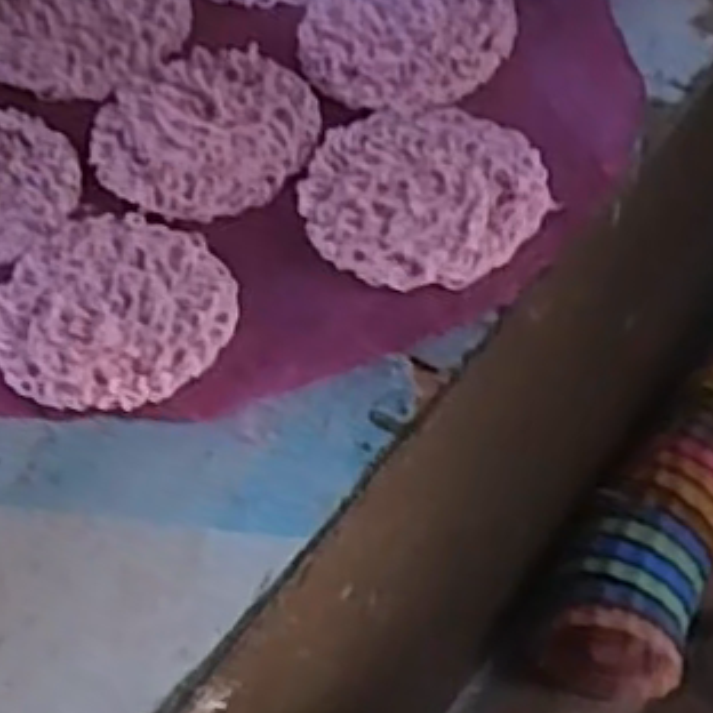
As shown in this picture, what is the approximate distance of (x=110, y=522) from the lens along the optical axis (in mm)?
383

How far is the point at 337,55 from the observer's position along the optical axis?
485 mm

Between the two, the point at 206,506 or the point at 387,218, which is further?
the point at 387,218

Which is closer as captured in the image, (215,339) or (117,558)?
(117,558)

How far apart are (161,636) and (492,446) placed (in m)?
0.149

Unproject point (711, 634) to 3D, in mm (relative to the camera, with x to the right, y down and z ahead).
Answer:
(163, 128, 589)

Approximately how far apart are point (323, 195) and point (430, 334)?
68mm

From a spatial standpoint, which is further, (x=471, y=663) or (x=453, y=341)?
(x=471, y=663)

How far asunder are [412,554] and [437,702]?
15.8cm

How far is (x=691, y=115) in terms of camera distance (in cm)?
47.1

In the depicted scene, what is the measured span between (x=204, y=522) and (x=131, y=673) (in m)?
0.052

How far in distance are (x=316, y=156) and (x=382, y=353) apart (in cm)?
8.7

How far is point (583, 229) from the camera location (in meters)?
0.437

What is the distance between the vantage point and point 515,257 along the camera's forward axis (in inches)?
16.68

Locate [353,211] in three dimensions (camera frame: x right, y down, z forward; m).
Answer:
(-0.001, -0.048, 0.436)

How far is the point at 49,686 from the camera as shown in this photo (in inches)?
13.75

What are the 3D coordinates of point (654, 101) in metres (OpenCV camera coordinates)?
(0.105, -0.089, 0.465)

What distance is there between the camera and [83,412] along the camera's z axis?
40.7 centimetres

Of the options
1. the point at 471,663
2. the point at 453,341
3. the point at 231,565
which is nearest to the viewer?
the point at 231,565

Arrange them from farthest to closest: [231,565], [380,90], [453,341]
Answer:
[380,90] > [453,341] > [231,565]

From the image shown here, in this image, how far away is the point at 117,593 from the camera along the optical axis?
0.365 m

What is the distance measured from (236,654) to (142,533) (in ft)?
0.167

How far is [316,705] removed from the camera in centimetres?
42.6
